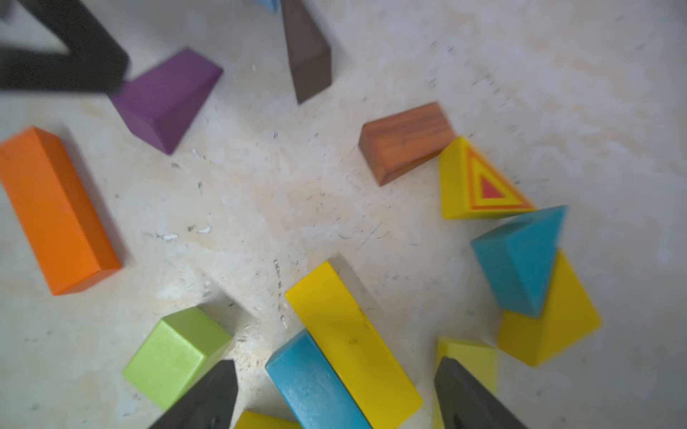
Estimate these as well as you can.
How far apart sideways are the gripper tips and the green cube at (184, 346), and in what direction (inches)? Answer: left 2.9
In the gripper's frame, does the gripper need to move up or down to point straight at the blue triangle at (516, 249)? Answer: up
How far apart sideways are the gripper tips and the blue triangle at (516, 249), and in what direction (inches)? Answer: right 3.5
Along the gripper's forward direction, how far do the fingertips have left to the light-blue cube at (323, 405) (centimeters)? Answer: 1.2
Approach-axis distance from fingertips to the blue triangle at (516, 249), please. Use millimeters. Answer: 42
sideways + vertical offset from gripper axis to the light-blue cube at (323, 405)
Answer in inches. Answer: left 0.4, down 1.8
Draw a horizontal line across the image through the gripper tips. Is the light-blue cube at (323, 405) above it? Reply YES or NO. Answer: NO
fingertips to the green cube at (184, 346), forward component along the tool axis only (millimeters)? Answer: 15
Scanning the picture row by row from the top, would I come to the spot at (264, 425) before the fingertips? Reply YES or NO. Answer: NO
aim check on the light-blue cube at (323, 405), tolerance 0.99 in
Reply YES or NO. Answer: NO
